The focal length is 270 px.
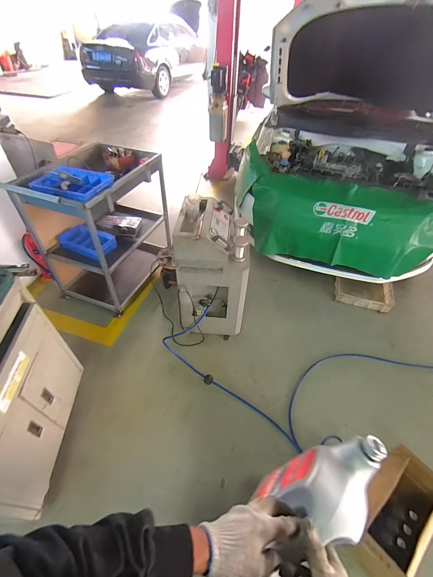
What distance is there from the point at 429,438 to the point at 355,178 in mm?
1751

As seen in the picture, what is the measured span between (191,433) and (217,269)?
95.6 cm

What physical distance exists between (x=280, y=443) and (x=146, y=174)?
1914 millimetres

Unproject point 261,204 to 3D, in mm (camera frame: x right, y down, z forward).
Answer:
(344, -639, 2090)

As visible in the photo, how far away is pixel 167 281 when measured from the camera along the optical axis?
2.386 metres

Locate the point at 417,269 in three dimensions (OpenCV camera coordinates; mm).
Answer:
(1508, -143, 2063)

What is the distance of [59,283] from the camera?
2.265 meters

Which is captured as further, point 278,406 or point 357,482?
point 278,406

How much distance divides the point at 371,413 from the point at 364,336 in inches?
24.70

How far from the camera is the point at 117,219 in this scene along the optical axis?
7.387 ft

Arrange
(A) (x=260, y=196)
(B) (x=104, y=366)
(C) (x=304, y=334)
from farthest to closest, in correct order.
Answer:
1. (C) (x=304, y=334)
2. (A) (x=260, y=196)
3. (B) (x=104, y=366)

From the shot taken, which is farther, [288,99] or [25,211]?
[288,99]

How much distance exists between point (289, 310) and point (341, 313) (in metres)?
0.418

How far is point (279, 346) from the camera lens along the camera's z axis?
2204 millimetres

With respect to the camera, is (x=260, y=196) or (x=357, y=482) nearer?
(x=357, y=482)

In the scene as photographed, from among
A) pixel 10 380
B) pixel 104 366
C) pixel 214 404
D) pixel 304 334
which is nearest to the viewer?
pixel 10 380

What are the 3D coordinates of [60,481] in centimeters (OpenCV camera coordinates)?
(-82.9, 102.2, 146.3)

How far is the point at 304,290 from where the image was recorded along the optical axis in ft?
7.867

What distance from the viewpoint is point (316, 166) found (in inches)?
90.62

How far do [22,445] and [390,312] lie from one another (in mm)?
2466

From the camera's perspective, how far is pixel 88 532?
0.362 meters

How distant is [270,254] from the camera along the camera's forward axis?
220.8 centimetres

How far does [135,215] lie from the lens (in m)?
2.326
